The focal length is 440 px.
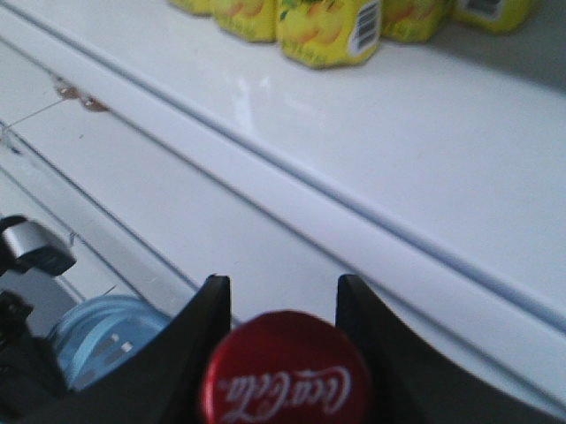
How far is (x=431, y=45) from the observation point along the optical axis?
33.9 centimetres

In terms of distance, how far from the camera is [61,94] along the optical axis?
77.4cm

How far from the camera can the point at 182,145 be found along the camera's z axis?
276mm

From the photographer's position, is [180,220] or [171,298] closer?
[171,298]

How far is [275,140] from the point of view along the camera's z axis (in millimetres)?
254

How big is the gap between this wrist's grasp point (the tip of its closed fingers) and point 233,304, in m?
0.407

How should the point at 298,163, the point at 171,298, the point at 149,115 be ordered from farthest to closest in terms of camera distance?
1. the point at 171,298
2. the point at 149,115
3. the point at 298,163

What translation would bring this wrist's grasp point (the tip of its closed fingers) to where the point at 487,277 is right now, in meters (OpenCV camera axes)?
(0.090, 0.005, 0.074)

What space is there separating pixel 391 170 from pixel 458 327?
87 millimetres

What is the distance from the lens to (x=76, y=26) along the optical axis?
35.2 cm

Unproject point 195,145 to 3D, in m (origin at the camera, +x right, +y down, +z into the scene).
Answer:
(-0.055, -0.033, 0.269)

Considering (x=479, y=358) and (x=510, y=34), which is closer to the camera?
(x=479, y=358)

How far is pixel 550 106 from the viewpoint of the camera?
0.290m

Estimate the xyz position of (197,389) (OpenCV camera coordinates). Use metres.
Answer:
(-0.013, 0.029, 0.066)

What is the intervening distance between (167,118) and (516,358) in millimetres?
228

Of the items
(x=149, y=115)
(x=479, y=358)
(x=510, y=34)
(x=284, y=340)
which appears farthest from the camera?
(x=510, y=34)

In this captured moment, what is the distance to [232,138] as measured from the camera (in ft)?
0.853

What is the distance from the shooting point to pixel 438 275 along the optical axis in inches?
7.78

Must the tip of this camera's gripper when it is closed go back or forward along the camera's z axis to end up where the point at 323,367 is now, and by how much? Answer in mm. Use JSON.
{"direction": "back", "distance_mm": 47}

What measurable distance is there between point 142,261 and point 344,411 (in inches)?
21.15

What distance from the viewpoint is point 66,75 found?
33.5cm

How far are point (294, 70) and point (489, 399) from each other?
0.898 feet

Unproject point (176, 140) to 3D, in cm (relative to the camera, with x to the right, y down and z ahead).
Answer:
(-6.9, -3.7, 27.9)

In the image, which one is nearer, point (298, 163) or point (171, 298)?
point (298, 163)

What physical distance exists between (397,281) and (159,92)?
0.191 metres

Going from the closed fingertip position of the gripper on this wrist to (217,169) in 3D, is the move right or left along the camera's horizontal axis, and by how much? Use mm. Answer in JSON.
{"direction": "left", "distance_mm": 40}

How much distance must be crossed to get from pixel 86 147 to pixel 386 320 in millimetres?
701
